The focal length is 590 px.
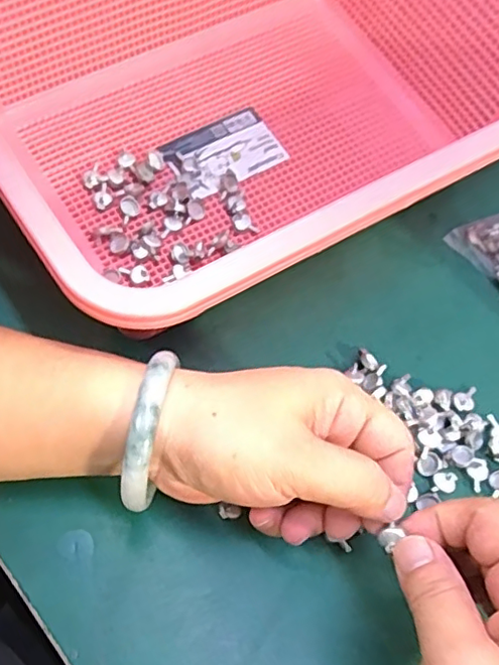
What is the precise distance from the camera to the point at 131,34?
394 millimetres

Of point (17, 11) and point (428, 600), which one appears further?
point (17, 11)

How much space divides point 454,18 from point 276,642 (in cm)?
36.3

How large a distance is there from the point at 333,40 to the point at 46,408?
1.102 feet

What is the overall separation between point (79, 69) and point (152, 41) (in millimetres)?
51

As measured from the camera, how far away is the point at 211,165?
376 mm

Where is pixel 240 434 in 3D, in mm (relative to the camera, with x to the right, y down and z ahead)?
(-4, 38, 212)

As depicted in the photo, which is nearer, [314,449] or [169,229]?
[314,449]

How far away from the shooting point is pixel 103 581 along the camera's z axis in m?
0.25

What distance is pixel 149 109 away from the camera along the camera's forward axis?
0.39 metres

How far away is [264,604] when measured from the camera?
25.8cm

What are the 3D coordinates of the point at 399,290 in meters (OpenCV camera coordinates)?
(0.083, -0.019, 0.368)

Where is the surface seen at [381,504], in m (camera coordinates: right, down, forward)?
(0.049, 0.067, 0.224)

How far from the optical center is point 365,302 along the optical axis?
0.36 m

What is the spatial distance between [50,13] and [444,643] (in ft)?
1.20

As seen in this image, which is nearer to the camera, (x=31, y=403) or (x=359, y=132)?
(x=31, y=403)

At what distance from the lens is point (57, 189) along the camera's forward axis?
0.35 metres

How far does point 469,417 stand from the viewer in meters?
0.32

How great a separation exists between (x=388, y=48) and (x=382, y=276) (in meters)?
0.16

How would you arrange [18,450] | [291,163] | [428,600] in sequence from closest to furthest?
[428,600]
[18,450]
[291,163]

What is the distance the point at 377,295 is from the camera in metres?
0.36

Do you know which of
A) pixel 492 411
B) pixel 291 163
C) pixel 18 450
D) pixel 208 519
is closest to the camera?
pixel 18 450

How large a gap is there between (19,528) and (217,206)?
21.2 cm
